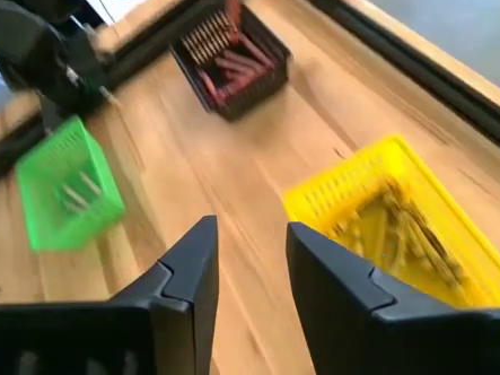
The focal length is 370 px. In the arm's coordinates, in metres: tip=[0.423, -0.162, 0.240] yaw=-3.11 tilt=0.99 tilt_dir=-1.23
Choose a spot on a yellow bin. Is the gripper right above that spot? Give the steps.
Yellow bin: pixel (339, 203)
Where the gripper would land: (363, 340)
Error right in the image ~ 0.002 m
Error up in the image ~ 0.114 m
Image right, in the arm's axes = (cos(yaw), sin(yaw)) = (cos(-3.11), sin(-3.11)) = (-1.000, -0.032)
Image up, in the arm's axes = (-sin(yaw), cos(yaw)) = (0.032, -1.000)
Move = error right * image right + error up * image up = 0.002 * (-1.000, -0.032) + 0.114 * (0.032, -1.000) = (0.002, -0.114) m
Target = tip + move = (0.423, -0.162) + (0.002, -0.114) = (0.425, -0.276) m
Length of the move = sqrt(0.002**2 + (-0.114)**2) = 0.114 m
Lined up (within 0.02 m)? 0.114 >= 0.02, so no
